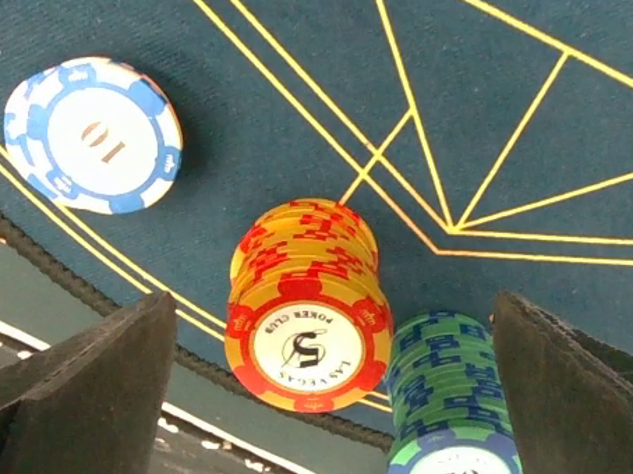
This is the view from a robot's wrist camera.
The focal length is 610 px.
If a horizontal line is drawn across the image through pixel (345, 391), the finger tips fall above it.
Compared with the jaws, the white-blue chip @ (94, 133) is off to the left.
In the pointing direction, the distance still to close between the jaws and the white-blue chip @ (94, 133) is 4.2 centimetres.
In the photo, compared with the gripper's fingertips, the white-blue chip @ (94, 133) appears higher.
